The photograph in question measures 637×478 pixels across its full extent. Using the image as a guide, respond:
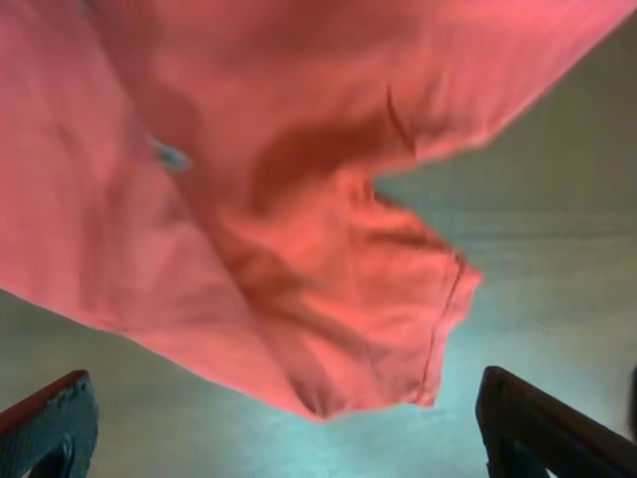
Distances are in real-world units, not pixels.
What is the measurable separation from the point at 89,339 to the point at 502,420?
16.9 centimetres

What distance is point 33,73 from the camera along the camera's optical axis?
0.15 meters

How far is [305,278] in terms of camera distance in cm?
22.3

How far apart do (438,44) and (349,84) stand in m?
0.06

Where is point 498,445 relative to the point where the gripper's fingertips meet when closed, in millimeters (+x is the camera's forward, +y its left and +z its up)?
(-6, -44, -8)

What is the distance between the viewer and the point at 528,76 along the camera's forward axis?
27.5cm

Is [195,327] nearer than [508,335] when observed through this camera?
Yes

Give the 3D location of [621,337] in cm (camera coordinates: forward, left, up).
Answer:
(41.2, -27.9, -9.1)

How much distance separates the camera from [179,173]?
188mm

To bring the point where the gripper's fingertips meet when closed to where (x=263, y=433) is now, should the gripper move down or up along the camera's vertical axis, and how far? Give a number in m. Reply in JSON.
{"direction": "down", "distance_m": 0.076}

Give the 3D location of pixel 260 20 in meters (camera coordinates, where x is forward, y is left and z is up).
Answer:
(0.191, 0.026, 0.098)

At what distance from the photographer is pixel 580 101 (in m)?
0.31

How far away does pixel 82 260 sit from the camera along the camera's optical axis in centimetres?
17.6

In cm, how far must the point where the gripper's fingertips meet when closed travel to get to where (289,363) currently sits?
13.8

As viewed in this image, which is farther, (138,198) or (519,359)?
(519,359)

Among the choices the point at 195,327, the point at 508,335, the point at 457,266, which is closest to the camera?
the point at 195,327

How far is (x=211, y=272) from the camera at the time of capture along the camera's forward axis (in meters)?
0.20

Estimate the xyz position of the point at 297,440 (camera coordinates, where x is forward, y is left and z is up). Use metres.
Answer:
(0.255, 0.013, -0.120)

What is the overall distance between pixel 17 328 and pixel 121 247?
0.05m

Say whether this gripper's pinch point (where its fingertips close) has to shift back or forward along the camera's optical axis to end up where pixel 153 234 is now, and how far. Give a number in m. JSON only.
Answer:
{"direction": "forward", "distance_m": 0.093}

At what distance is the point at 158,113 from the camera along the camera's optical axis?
7.04 inches

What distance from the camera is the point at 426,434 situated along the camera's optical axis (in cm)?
31.0

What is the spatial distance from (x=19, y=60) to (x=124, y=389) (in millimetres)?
146

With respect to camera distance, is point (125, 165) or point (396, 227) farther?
point (396, 227)

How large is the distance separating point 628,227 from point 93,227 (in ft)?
1.33

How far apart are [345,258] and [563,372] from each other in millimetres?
262

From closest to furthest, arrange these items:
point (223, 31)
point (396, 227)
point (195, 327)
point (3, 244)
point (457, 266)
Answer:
1. point (3, 244)
2. point (223, 31)
3. point (195, 327)
4. point (396, 227)
5. point (457, 266)
